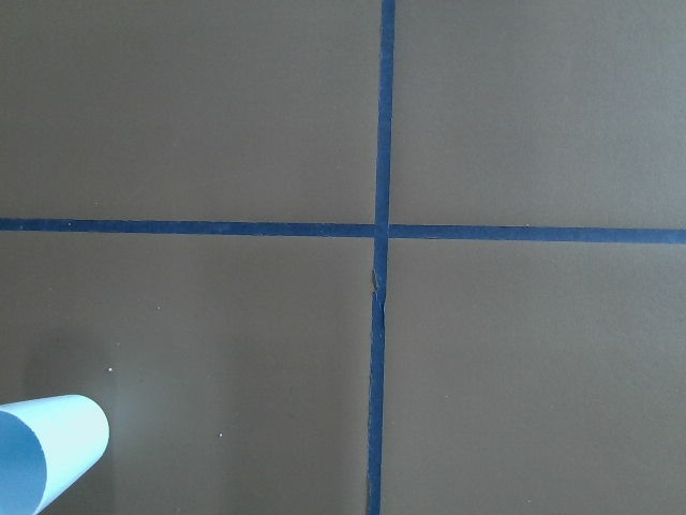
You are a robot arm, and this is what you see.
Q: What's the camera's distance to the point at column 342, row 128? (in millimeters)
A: 371 mm or so.
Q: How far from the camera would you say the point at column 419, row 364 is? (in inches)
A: Approximately 14.2 in.
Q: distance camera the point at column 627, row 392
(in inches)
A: It's about 13.6 in away.
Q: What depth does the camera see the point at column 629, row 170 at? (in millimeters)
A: 349 mm or so.
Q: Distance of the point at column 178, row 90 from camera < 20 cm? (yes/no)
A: No.
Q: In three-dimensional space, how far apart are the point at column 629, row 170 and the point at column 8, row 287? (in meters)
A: My estimate is 0.480 m.
